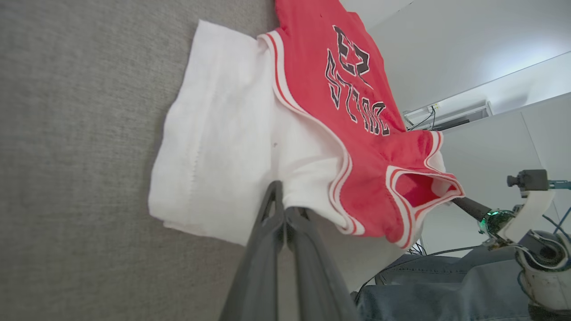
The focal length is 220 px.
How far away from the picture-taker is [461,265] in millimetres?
471

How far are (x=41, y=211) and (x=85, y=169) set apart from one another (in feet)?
0.070

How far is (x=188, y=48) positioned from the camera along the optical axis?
132mm

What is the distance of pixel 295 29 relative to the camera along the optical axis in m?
0.202

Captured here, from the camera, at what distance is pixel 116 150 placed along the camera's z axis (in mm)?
100

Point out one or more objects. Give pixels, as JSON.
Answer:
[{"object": "white wall", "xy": [468, 44]}]

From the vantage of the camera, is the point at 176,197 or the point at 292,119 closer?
the point at 176,197

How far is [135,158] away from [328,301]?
103 millimetres

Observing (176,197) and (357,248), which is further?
(357,248)

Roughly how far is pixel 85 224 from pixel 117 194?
0.64 inches

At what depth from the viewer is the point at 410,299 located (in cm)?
44.9

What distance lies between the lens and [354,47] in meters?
0.309

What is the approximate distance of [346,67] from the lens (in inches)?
10.79

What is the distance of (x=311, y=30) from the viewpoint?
0.732 feet

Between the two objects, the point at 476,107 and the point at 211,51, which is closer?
the point at 211,51

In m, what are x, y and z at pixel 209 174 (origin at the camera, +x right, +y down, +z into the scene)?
(-0.038, 0.010, 0.113)

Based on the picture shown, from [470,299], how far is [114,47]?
60.7 cm

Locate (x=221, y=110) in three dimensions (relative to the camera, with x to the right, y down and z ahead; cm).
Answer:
(-3.7, -2.6, 13.2)
